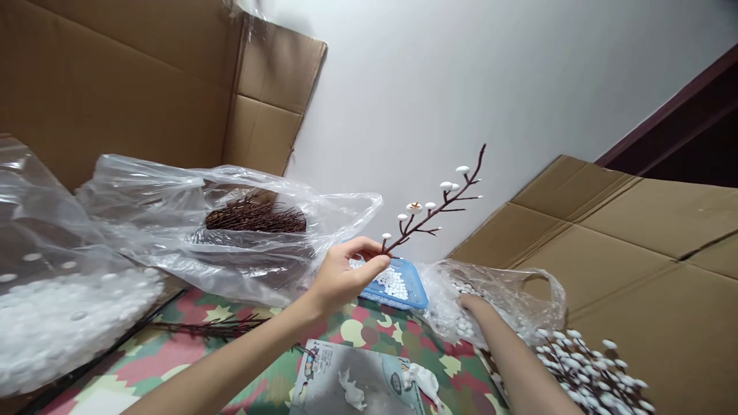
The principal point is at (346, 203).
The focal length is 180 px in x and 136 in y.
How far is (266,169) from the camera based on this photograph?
504 millimetres

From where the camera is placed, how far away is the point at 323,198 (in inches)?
16.34

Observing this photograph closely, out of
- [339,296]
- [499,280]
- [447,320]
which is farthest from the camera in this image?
[499,280]

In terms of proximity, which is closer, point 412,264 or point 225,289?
point 225,289

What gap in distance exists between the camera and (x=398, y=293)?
1.611ft

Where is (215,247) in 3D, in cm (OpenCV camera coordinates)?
(-18.7, 8.4, 25.6)

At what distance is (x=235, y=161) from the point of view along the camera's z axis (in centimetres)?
49.8

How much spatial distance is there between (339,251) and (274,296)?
0.19 meters

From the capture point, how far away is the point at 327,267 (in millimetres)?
195

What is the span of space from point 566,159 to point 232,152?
33.07 inches

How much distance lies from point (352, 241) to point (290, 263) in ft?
0.46

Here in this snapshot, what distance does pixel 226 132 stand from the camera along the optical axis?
459 millimetres

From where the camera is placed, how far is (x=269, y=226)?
0.44m

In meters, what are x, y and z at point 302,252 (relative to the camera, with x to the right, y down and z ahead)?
(-0.076, 0.110, 0.309)

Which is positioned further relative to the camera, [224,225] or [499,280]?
[499,280]

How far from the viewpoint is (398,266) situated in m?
0.60

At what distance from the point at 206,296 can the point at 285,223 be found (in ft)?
0.75

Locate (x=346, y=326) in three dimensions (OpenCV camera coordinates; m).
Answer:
(-0.001, 0.330, 0.364)

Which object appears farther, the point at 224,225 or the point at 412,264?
the point at 412,264

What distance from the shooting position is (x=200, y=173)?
277 millimetres

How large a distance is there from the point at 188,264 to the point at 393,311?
0.45 m

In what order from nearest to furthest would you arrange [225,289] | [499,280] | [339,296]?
[339,296] < [225,289] < [499,280]

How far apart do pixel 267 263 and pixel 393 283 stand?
0.40 metres
